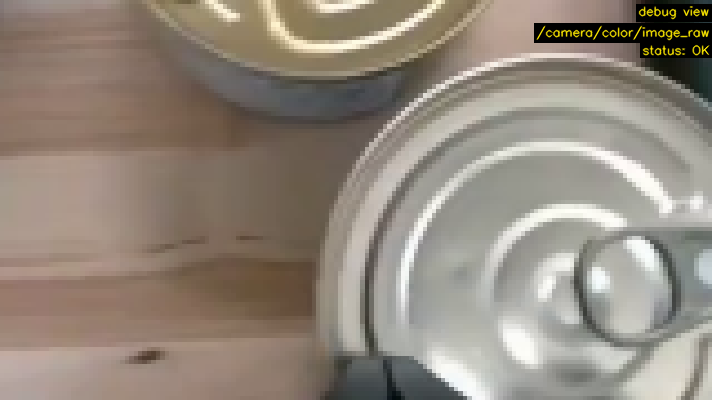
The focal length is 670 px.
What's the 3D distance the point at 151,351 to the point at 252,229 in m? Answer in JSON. {"result_m": 0.036}
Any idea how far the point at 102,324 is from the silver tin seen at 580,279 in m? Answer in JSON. {"result_m": 0.103}
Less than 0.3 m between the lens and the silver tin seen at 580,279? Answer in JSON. {"result": true}
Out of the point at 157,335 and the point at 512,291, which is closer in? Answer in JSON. {"result": "point at 512,291"}
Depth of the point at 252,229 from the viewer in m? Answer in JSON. {"result_m": 0.156}
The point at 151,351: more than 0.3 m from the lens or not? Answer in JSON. {"result": false}
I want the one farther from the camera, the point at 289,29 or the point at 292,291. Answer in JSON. {"result": "point at 292,291"}
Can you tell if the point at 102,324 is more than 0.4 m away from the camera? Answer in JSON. {"result": false}
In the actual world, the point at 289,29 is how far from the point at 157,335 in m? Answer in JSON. {"result_m": 0.073}
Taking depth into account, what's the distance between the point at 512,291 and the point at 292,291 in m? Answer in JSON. {"result_m": 0.056}
